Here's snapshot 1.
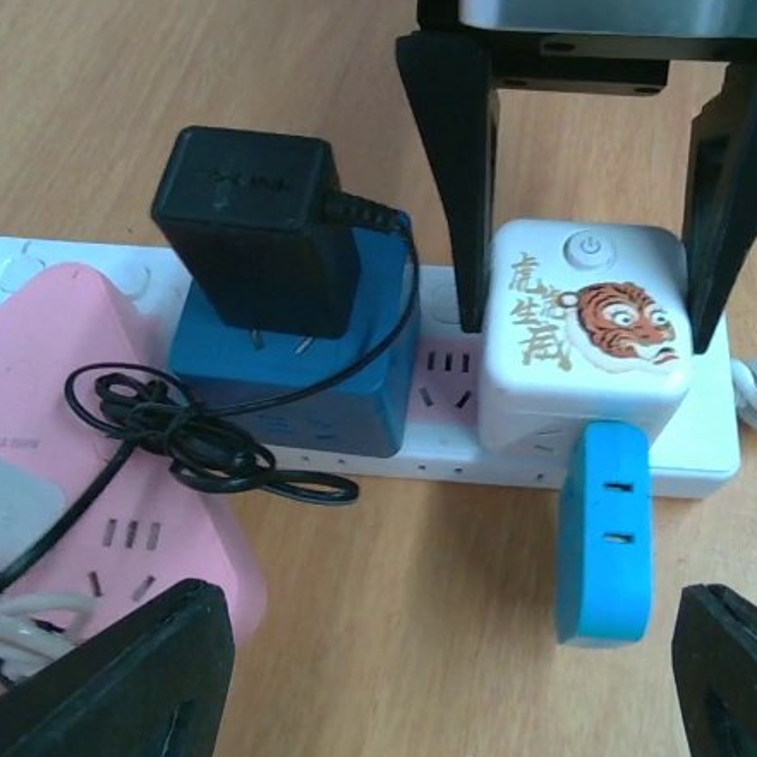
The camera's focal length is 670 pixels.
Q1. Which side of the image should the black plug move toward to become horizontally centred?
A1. Right

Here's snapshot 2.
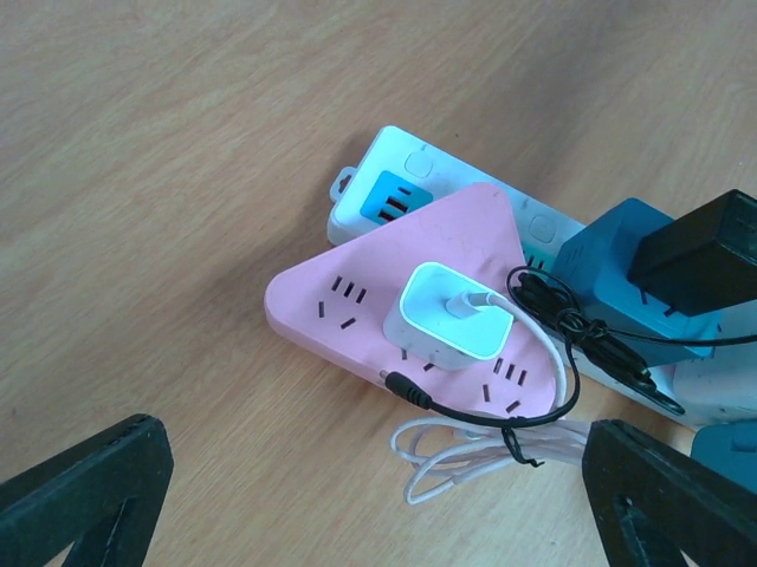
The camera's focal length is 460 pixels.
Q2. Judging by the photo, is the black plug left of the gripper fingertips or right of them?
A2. Right

